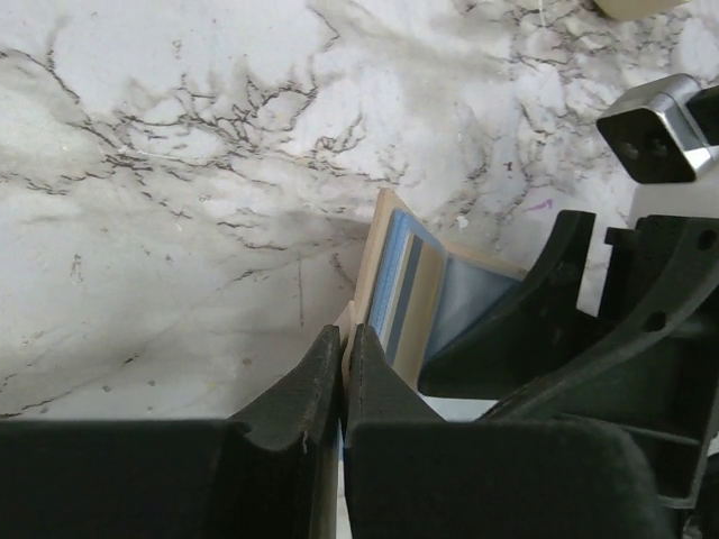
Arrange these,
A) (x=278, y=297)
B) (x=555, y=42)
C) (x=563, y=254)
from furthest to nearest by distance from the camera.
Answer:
(x=555, y=42), (x=563, y=254), (x=278, y=297)

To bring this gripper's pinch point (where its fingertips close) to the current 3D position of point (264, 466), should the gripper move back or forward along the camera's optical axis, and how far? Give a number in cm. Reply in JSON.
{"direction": "back", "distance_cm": 10.5}

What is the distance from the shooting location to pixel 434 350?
0.771 feet

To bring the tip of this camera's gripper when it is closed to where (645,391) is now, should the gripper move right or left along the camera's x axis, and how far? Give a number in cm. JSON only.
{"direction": "right", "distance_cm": 10.7}

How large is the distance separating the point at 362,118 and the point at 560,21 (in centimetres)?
15.7

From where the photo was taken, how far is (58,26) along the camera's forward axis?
16.1 centimetres

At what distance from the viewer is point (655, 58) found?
13.39 inches

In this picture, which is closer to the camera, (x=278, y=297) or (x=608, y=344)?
(x=608, y=344)

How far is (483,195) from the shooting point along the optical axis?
261 mm

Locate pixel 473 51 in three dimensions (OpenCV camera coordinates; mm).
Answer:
(60, -114, 252)

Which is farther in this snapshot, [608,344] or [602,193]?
[602,193]

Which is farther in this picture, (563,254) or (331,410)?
(563,254)

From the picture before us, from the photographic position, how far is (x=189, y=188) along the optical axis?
0.184m

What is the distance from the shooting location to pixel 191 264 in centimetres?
18.6

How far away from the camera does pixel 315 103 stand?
20.8 centimetres

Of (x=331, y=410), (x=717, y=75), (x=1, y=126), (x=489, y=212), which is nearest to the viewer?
(x=331, y=410)

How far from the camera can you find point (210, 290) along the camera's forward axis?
0.624 ft

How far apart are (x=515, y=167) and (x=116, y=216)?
0.203 metres

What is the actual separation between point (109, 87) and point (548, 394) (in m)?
0.187

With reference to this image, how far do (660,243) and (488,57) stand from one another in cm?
13.1

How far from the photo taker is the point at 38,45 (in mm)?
159

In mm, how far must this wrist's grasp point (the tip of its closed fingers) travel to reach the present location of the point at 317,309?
66

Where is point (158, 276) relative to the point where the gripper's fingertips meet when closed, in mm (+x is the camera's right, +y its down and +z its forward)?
(-71, -18, 31)

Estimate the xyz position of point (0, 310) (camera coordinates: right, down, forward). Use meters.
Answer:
(-0.114, 0.013, 0.157)

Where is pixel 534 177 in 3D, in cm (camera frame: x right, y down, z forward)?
(10.2, -5.3, 28.0)

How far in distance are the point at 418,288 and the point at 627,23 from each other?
0.848 ft

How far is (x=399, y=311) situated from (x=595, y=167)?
199mm
